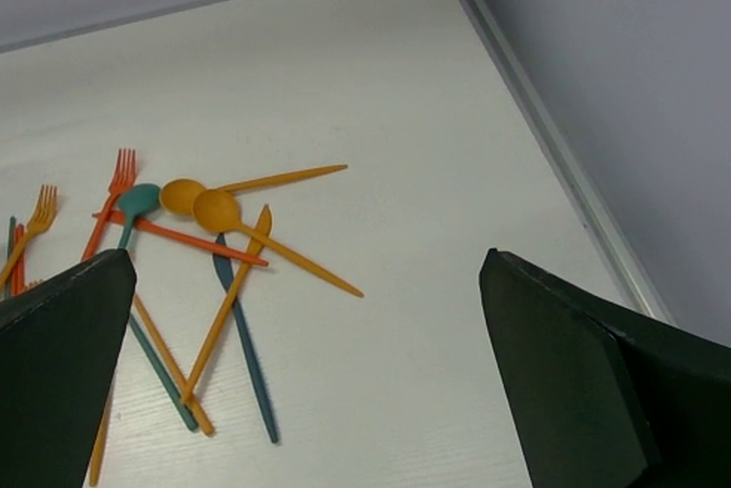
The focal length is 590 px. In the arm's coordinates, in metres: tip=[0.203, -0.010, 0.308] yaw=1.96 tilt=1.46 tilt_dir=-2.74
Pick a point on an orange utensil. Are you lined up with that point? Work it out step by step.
Orange utensil: pixel (118, 219)
Where the gripper would land if lowered vertically: (361, 467)
Error right in the image ≈ -0.218 m
Error up in the image ≈ 0.215 m
Image right, in the arm's axes = (cos(yaw), sin(yaw)) = (cos(1.96), sin(1.96)) = (-0.379, 0.925)
Image up, in the arm's axes = (-sin(yaw), cos(yaw)) = (-0.925, -0.379)
Move = error right × image right + error up × image up = -0.218 × (-0.379, 0.925) + 0.215 × (-0.925, -0.379) = (-0.116, -0.283) m
New position = tip + move = (0.203, -0.010) + (-0.116, -0.283) = (0.087, -0.293) m
Distance to move = √((-0.116)² + (-0.283)²) = 0.306 m
Lined up (within 0.02 m)? 0.306 ≥ 0.02, so no
